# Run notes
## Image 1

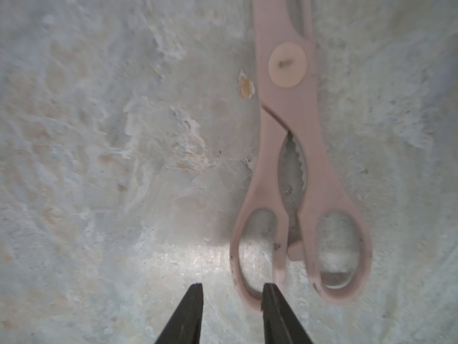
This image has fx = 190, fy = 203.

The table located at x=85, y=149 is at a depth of 114 mm.
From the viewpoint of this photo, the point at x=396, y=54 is 86 mm away.
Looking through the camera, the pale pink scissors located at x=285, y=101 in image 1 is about 91 mm away.
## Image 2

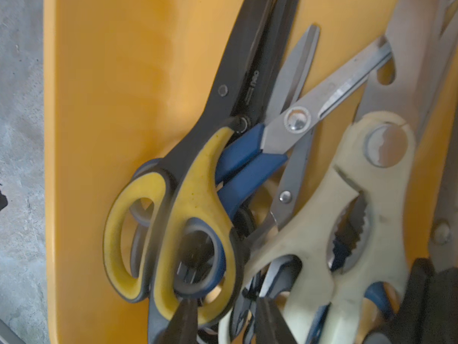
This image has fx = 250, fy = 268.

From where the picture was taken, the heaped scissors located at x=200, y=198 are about 108 mm away.
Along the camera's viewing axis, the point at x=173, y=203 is 110 mm out.
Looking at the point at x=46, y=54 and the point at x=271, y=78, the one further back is the point at x=271, y=78.
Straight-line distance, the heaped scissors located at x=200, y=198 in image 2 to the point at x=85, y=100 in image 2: 61 mm.
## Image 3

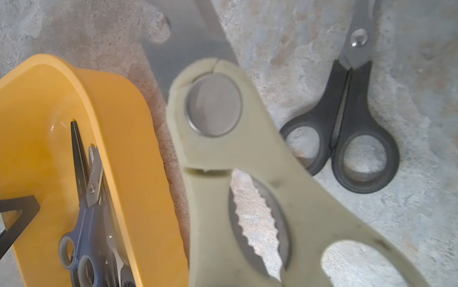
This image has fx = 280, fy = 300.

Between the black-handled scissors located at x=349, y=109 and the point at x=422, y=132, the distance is 36 mm.
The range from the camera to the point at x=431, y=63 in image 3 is 153 mm.
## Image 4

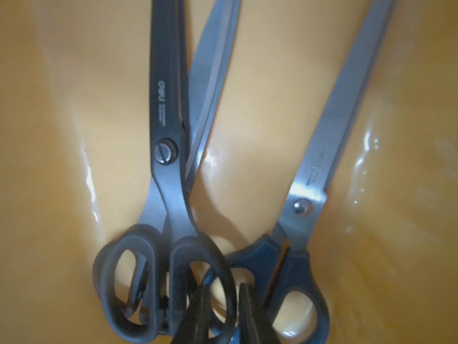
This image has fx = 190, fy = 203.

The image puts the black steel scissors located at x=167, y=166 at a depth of 84 mm.
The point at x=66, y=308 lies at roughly 101 mm from the camera.
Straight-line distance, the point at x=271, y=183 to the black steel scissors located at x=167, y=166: 51 mm.
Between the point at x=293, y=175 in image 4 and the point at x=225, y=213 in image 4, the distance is 39 mm.
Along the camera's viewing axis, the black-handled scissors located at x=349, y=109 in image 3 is 165 mm out.
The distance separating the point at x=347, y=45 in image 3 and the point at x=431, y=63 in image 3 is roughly 38 mm.
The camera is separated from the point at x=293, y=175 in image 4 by 99 mm.
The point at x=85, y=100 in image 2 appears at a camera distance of 103 mm.
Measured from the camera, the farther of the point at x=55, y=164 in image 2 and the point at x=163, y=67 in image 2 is the point at x=163, y=67 in image 2.
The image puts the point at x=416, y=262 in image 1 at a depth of 103 mm.
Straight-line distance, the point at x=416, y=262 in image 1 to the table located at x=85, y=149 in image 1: 198 mm.
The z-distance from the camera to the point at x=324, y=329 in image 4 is 95 mm.
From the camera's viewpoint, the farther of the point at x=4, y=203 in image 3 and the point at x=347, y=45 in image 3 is the point at x=4, y=203 in image 3.
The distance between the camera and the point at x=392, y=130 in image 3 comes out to 164 mm.
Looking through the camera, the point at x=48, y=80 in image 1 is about 108 mm away.
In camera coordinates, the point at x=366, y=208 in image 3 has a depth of 175 mm.
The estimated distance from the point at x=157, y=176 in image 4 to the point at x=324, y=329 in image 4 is 108 mm.
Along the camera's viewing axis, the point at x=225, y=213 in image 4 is 100 mm out.
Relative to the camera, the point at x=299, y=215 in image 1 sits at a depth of 100 mm.
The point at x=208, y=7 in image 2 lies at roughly 126 mm from the camera.
